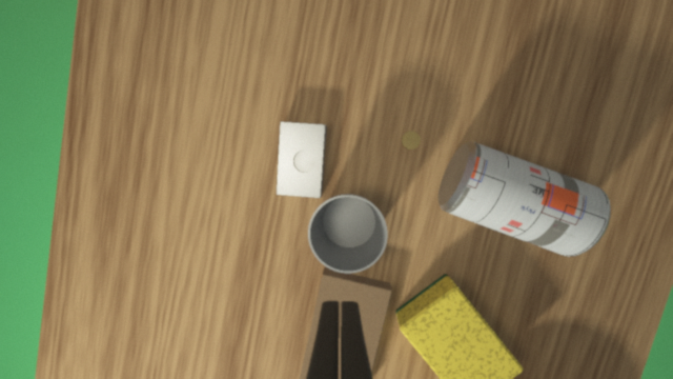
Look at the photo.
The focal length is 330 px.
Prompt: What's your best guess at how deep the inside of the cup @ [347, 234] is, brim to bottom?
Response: 5.4cm

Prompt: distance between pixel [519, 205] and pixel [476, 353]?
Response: 14.6cm

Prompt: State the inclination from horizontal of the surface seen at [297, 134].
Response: 0 deg

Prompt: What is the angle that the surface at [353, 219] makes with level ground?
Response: 0 deg

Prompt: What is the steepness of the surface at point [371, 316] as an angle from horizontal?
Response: 0 deg

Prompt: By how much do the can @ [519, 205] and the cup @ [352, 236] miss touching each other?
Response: 5.4cm

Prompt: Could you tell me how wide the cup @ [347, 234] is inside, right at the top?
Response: 6.5cm

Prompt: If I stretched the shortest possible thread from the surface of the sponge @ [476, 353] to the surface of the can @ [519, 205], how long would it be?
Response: 6.2cm

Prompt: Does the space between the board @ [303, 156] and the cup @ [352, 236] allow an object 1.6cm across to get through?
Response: no

